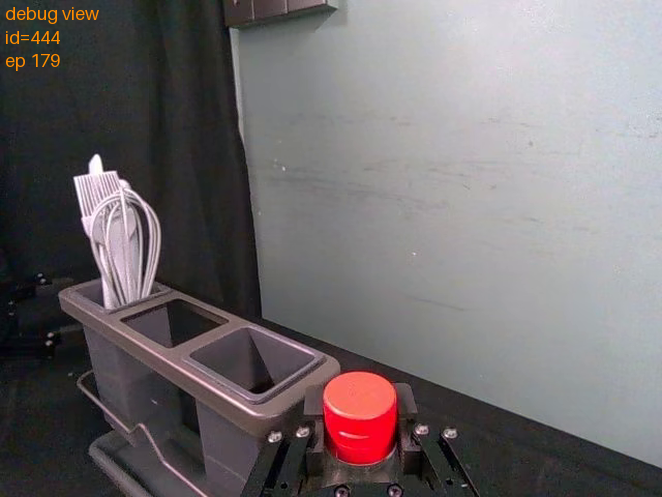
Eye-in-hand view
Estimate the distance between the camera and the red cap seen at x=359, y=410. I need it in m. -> Approximately 0.137 metres.
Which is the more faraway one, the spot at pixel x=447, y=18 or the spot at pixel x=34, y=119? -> The spot at pixel x=34, y=119.
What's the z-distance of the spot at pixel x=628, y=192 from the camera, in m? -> Approximately 0.548 metres.
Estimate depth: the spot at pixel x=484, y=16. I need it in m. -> Approximately 0.592 metres.
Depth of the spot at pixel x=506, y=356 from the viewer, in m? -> Approximately 0.713 metres.
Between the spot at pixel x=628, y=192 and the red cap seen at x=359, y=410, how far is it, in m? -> Approximately 0.586 metres.
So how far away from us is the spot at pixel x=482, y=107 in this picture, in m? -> Approximately 0.628 metres.
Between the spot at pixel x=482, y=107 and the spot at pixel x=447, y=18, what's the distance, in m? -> Approximately 0.147 metres.
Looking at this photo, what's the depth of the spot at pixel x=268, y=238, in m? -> Approximately 0.992 metres.
